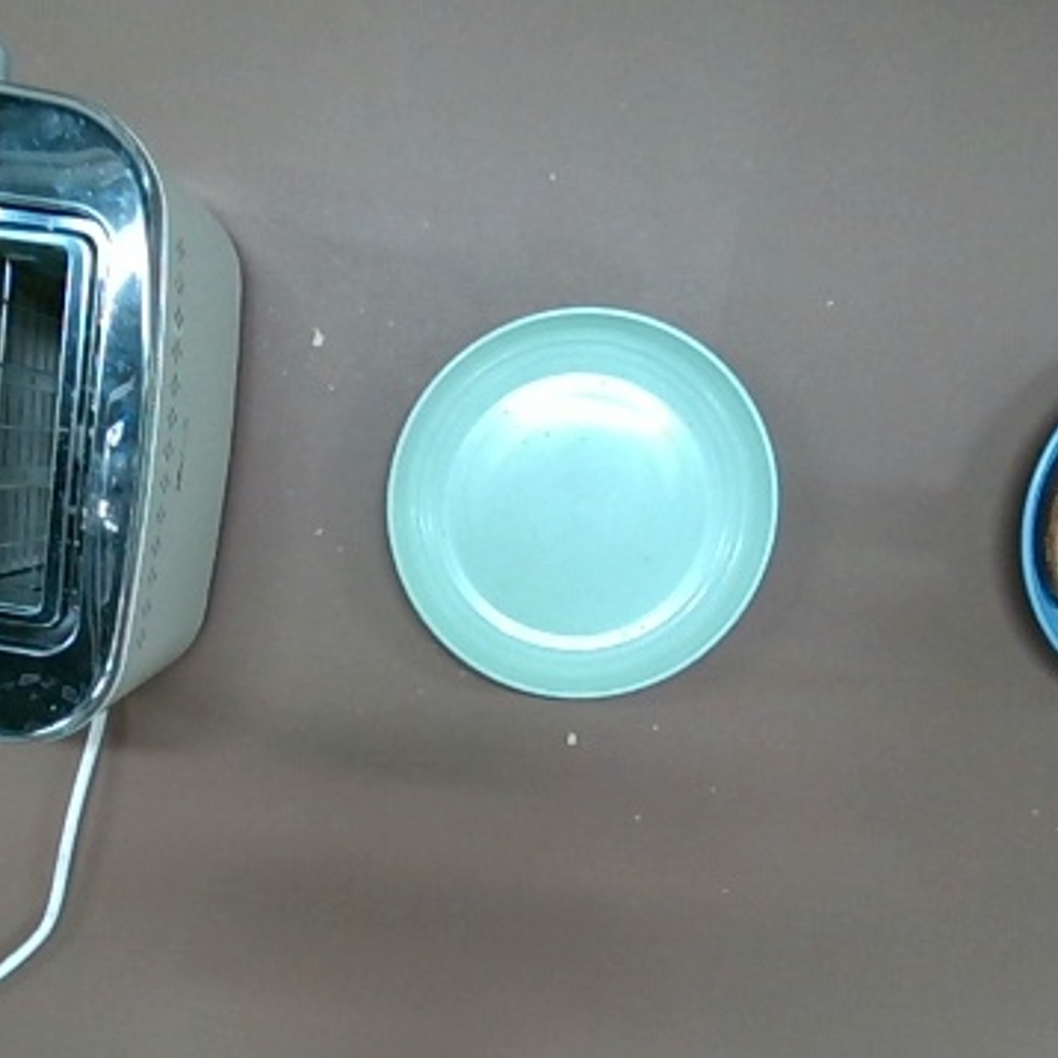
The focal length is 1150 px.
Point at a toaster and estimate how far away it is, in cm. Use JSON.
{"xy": [72, 276], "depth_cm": 42.2}
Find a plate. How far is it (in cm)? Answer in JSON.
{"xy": [583, 474], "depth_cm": 59.9}
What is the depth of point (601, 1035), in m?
0.663
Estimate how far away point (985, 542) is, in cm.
60.2
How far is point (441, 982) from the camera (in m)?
0.662
